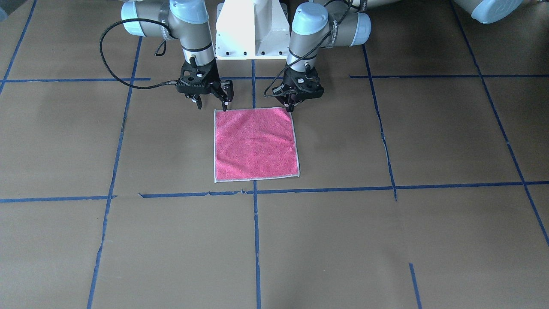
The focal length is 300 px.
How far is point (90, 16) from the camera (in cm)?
107.1
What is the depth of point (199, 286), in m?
0.729
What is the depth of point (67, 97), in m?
0.936
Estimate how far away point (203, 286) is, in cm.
73.0
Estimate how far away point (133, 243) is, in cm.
76.4
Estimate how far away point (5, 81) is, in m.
0.944
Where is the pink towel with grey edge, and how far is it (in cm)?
(257, 143), 89.0 cm
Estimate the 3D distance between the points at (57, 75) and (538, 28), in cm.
176.8
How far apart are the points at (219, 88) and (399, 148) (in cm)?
57.1
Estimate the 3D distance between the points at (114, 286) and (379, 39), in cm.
114.1
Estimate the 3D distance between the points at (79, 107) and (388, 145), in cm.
96.5
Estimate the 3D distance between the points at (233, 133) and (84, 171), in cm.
43.4
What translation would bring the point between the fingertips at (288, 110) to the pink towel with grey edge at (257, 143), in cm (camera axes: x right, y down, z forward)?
-9.8, 10.9, -5.2
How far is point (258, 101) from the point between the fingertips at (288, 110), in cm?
10.3
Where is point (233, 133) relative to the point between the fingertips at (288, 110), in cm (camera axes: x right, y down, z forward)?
-17.1, 7.5, -3.9
